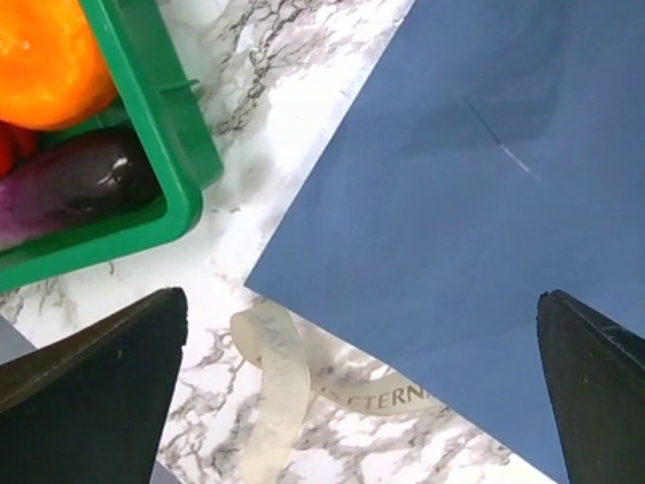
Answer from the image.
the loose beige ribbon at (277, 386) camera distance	13.1 inches
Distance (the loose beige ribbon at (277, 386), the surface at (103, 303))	5.1 inches
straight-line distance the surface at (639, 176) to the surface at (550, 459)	6.3 inches
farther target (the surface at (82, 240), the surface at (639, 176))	The surface at (82, 240)
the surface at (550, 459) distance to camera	12.9 inches
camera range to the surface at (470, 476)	13.8 inches
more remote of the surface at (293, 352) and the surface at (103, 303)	The surface at (103, 303)
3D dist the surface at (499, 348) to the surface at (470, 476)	3.4 inches
